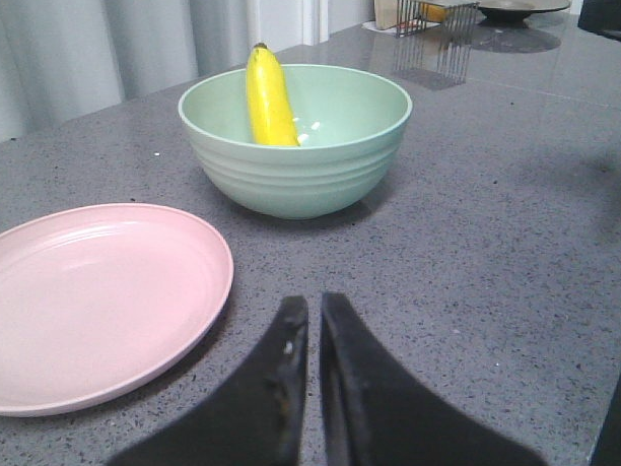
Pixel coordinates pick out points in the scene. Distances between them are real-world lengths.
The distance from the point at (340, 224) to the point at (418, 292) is 10.3 cm.
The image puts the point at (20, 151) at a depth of 54.2 cm.
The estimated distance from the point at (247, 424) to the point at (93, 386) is 26.5 cm.
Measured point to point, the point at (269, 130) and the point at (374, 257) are 15.1 cm apart.
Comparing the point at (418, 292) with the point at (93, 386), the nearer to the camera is the point at (93, 386).
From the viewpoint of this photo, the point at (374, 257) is 40.3 cm away.
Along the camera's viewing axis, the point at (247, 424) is 6.2 cm out.
